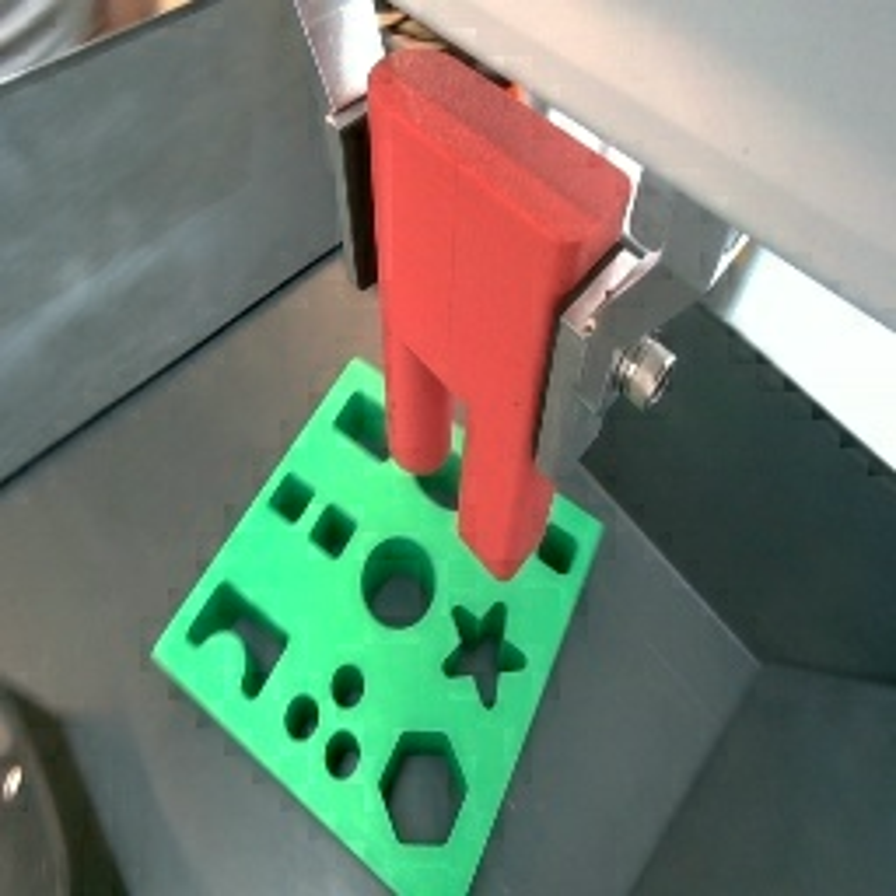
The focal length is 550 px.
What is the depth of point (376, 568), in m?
0.411
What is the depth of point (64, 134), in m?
0.472
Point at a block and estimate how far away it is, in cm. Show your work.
Location: (344, 631)
Endpoints: (236, 530), (526, 726)
Apparent size = sqrt((526 - 236)^2 + (726 - 530)^2) = 350 px
True size ≈ 22.6 cm
Distance = focal length * true size / apparent size = 550 * 22.6 / 350 = 35.5 cm
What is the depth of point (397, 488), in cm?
41.6
